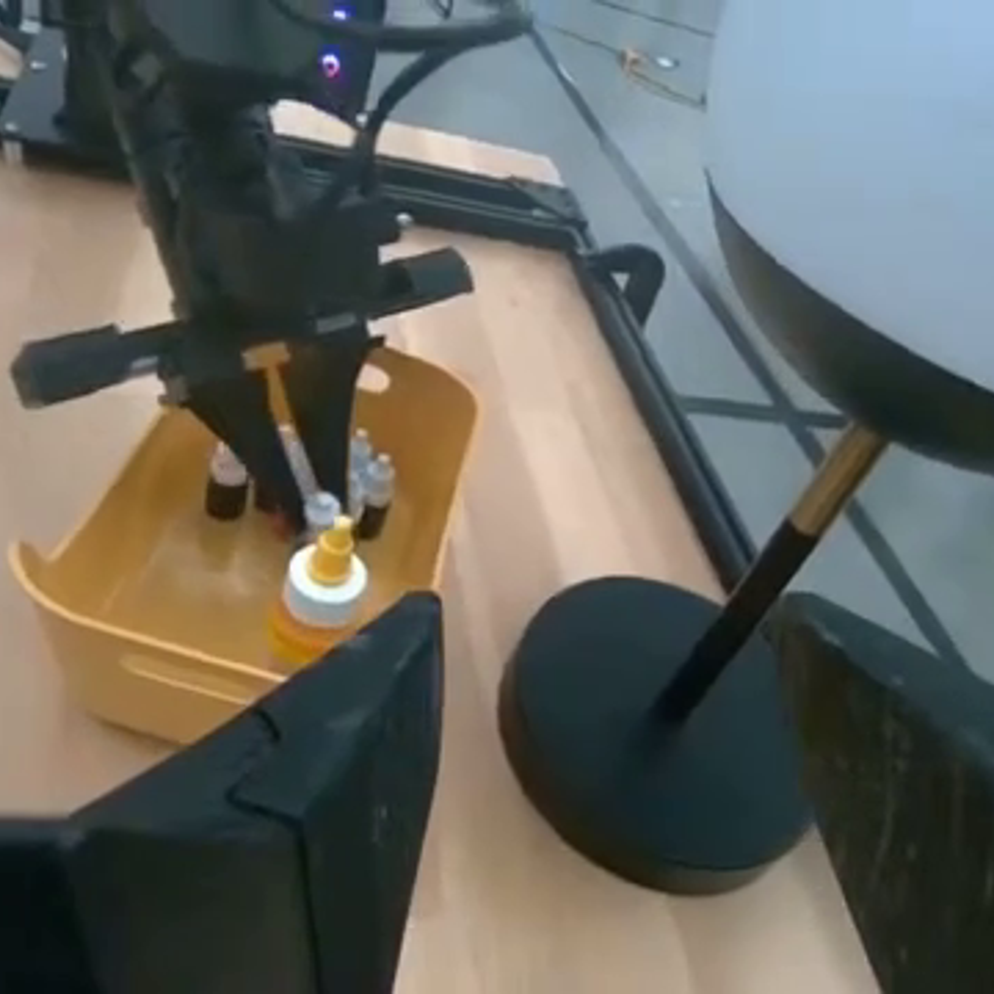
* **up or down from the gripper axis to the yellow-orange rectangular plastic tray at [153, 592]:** down
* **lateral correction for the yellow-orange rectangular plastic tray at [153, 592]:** left
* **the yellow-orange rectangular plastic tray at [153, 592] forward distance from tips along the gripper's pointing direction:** 0.256 metres
